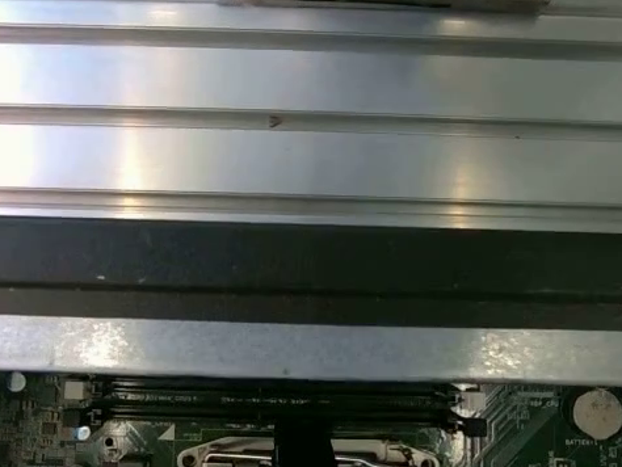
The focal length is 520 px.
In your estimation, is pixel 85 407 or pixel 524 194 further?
pixel 524 194

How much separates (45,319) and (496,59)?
0.839 feet

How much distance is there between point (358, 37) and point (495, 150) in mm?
85

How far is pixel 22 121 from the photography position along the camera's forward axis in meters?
0.24

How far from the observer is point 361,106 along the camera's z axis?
254mm

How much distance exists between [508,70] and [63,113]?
0.22 m

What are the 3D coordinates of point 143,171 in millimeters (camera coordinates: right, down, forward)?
(-79, -29, 240)

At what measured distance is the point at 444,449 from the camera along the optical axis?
209 millimetres

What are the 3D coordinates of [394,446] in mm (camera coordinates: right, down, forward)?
(32, 84, 205)

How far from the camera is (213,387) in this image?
0.657ft

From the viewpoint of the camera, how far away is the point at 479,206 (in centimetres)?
25.3

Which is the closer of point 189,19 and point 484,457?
point 484,457

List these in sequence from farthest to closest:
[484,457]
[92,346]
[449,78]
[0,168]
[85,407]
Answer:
[449,78] → [0,168] → [484,457] → [85,407] → [92,346]

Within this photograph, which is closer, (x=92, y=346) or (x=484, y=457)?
(x=92, y=346)

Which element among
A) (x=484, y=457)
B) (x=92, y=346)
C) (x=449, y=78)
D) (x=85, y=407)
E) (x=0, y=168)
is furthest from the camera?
(x=449, y=78)

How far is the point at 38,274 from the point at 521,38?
264 millimetres

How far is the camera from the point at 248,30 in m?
0.25

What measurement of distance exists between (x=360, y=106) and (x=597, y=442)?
0.18 m

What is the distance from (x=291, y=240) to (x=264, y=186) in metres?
0.18

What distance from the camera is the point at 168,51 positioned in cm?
24.7

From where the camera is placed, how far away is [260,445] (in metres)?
0.20

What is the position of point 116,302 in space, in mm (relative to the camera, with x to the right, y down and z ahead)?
(-23, 8, 61)

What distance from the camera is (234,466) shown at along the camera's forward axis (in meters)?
0.20
